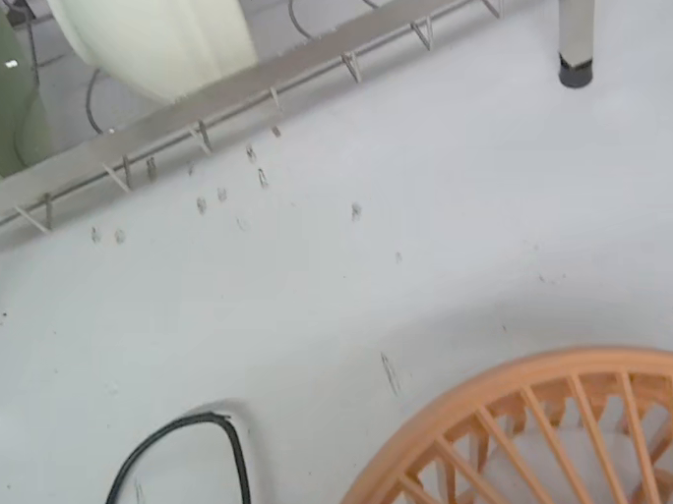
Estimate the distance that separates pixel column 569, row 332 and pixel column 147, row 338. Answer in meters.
0.164
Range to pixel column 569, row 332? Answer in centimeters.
24.5
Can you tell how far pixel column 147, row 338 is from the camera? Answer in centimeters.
27.2
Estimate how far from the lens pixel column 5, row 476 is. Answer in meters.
0.254
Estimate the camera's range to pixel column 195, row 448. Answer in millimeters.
246
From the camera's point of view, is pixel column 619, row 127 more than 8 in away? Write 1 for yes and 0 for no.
1
